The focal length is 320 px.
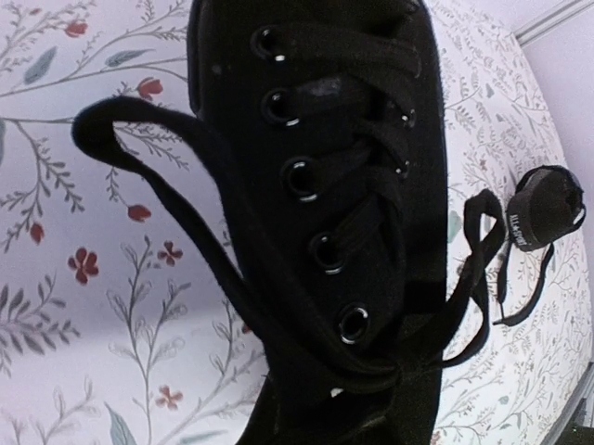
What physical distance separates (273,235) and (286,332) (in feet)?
0.067

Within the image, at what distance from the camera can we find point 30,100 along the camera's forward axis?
0.129 metres

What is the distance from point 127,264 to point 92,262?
1.9 cm

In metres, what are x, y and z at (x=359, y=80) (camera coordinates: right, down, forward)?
(0.015, -0.032, 0.068)

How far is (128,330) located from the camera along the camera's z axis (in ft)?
0.442

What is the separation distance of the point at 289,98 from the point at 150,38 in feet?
0.536

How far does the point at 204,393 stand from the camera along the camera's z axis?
0.143m

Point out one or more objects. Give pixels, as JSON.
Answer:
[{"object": "thin black laces", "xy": [187, 213]}]

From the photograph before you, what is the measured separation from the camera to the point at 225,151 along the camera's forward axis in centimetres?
6.4

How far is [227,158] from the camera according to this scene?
2.53 inches

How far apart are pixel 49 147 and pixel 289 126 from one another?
147 millimetres

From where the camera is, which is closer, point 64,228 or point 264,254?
point 264,254

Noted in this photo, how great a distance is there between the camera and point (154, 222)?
0.151 metres

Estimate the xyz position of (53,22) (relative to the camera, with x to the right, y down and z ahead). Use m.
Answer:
(-0.158, -0.128, 0.138)

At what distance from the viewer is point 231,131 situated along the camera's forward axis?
64mm

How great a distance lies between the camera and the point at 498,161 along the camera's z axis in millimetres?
302

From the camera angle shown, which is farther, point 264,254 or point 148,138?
point 148,138

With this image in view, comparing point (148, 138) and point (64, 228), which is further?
point (148, 138)
